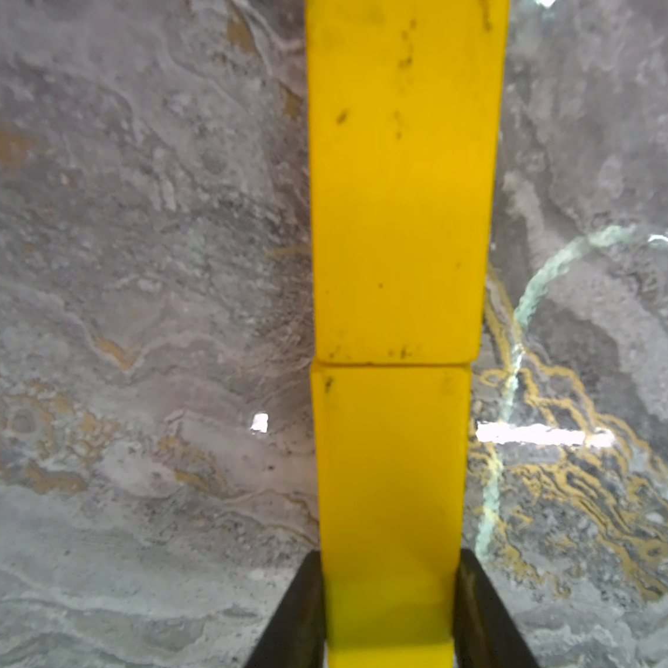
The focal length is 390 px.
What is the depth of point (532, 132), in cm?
7.5
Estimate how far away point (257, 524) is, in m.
0.097
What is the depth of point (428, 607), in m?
0.085
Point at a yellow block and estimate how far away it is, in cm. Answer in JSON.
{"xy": [404, 60], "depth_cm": 5.7}
